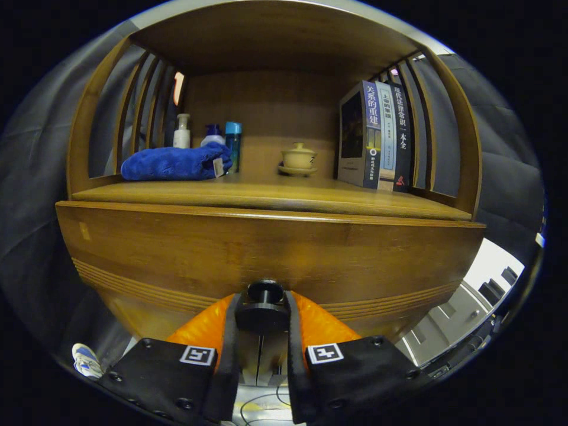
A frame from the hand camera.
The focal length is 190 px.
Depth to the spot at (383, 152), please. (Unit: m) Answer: 0.297 m.
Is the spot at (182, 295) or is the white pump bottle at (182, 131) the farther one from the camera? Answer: The white pump bottle at (182, 131).
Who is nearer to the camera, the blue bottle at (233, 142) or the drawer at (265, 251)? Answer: The drawer.
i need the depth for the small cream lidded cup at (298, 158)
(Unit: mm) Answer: 408 mm.
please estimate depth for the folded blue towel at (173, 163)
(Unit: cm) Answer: 24.1 cm.
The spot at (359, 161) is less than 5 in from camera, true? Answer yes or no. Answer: No.
